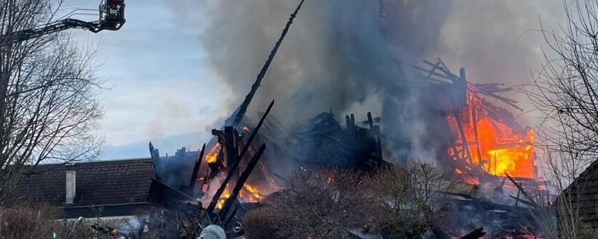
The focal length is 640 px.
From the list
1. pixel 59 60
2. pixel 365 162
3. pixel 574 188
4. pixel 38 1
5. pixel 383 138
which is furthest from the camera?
pixel 383 138

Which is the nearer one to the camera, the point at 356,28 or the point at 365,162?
the point at 365,162

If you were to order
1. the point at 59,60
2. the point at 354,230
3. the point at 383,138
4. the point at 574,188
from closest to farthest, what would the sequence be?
1. the point at 59,60
2. the point at 574,188
3. the point at 354,230
4. the point at 383,138

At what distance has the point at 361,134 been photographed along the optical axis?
31.0 m

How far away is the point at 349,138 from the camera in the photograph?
30.7 m

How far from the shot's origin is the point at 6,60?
40.3 feet

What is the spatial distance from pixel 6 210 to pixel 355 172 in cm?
1616

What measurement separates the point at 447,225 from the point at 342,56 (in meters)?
19.5

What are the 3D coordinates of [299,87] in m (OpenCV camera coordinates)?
(0.05, -2.04, 41.04)

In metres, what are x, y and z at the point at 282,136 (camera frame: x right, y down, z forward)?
(-0.95, 0.95, 35.74)

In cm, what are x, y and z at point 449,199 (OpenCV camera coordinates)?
(568, 303, 2403)

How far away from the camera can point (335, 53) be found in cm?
4134

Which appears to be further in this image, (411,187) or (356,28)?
(356,28)

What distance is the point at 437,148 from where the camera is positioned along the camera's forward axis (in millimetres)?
35909

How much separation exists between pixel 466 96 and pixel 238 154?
14633 millimetres

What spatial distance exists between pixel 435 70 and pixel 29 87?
2928 centimetres

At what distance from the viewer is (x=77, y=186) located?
34.5 m

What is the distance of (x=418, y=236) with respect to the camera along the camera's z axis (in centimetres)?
1891

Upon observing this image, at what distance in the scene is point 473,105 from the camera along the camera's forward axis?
36.9 meters

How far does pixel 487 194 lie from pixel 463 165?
580 centimetres

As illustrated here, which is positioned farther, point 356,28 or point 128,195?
point 356,28

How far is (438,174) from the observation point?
2273 centimetres

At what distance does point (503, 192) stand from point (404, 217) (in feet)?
33.3
